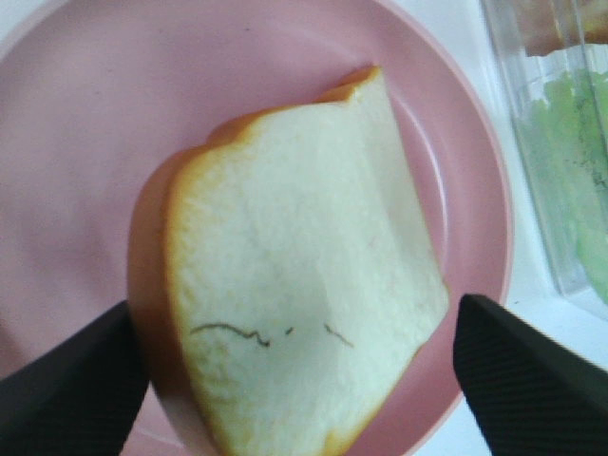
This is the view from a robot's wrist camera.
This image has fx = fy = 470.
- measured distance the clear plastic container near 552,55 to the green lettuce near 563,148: 4.1 centimeters
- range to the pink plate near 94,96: 17.1 centimeters
